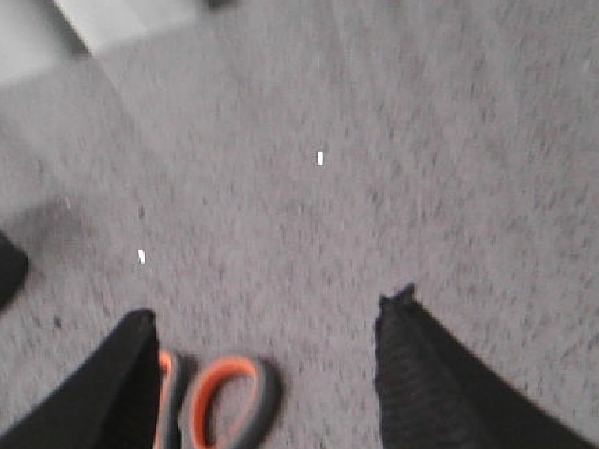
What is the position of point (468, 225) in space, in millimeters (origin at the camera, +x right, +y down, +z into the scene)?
(79, 0, 323)

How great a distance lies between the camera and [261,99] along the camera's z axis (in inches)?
18.53

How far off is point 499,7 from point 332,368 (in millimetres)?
272

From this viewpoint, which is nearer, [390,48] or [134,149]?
[390,48]

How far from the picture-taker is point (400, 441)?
0.105 meters

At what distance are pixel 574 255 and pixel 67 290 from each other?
0.274 metres

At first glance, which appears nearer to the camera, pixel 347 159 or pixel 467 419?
pixel 467 419

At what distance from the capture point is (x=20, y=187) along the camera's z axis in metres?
0.508

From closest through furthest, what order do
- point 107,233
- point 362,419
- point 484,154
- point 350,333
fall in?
point 362,419 → point 350,333 → point 484,154 → point 107,233

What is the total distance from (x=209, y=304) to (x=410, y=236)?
0.350ft

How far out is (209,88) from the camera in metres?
0.509

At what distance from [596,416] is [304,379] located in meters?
0.113

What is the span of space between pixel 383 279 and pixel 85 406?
24.6cm

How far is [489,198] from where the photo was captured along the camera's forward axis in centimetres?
33.0

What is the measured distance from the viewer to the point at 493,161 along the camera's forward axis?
34.5 centimetres

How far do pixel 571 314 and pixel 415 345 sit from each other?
0.201 metres

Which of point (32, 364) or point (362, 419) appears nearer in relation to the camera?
point (362, 419)

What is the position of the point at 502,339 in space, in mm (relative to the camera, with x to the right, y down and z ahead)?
(80, 45, 278)

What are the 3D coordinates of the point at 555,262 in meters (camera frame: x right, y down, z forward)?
(0.106, 0.015, 0.293)

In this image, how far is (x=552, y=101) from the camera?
1.179ft

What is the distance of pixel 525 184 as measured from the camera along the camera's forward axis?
1.074 ft

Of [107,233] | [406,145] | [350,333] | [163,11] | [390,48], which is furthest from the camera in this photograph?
[163,11]

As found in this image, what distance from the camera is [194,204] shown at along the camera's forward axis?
0.414 metres
